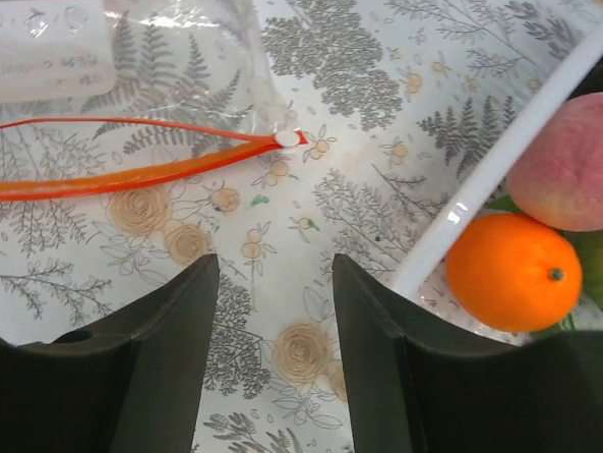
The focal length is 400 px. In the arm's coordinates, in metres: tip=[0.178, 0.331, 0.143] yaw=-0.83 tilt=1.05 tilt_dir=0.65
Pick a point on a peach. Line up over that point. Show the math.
Peach: pixel (554, 182)
Where the gripper would land: (248, 271)
Offset right in the picture: about 0.174 m
Offset up in the picture: about 0.052 m
Picture right, in the arm's axes = (cos(yaw), sin(yaw)) = (cos(-0.83), sin(-0.83)) = (0.675, -0.738)
Picture up, in the arm's axes = (-sin(yaw), cos(yaw)) = (0.738, 0.675)
Move = offset right * picture right + offset up * picture up = 0.174 * (0.675, -0.738) + 0.052 * (0.738, 0.675) = (0.156, -0.093) m
Target = tip + move = (0.178, 0.331) + (0.156, -0.093) = (0.334, 0.238) m
Length of the move = sqrt(0.156^2 + (-0.093)^2) = 0.182 m
Lined up already (within 0.02 m)? 0.182 >= 0.02, so no
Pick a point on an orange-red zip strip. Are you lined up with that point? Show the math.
Orange-red zip strip: pixel (133, 178)
Where the gripper would land: (248, 271)
Offset right in the picture: about -0.075 m
Offset up in the picture: about 0.057 m
Picture right, in the arm's axes = (cos(yaw), sin(yaw)) = (cos(-0.83), sin(-0.83)) = (0.675, -0.738)
Picture up, in the arm's axes = (-sin(yaw), cos(yaw)) = (0.738, 0.675)
Move = offset right * picture right + offset up * picture up = -0.075 * (0.675, -0.738) + 0.057 * (0.738, 0.675) = (-0.009, 0.094) m
Target = tip + move = (0.178, 0.331) + (-0.009, 0.094) = (0.169, 0.425) m
Length of the move = sqrt((-0.009)^2 + 0.094^2) = 0.094 m
Lined up (within 0.02 m)? 0.094 >= 0.02, so no
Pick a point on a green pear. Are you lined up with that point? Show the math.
Green pear: pixel (586, 244)
Where the gripper would land: (248, 271)
Offset right in the picture: about 0.228 m
Offset up in the picture: about 0.019 m
Picture right, in the arm's axes = (cos(yaw), sin(yaw)) = (cos(-0.83), sin(-0.83)) = (0.675, -0.738)
Picture up, in the arm's axes = (-sin(yaw), cos(yaw)) = (0.738, 0.675)
Move = offset right * picture right + offset up * picture up = 0.228 * (0.675, -0.738) + 0.019 * (0.738, 0.675) = (0.168, -0.155) m
Target = tip + move = (0.178, 0.331) + (0.168, -0.155) = (0.346, 0.176) m
Length of the move = sqrt(0.168^2 + (-0.155)^2) = 0.229 m
Lined up (within 0.02 m)? 0.229 >= 0.02, so no
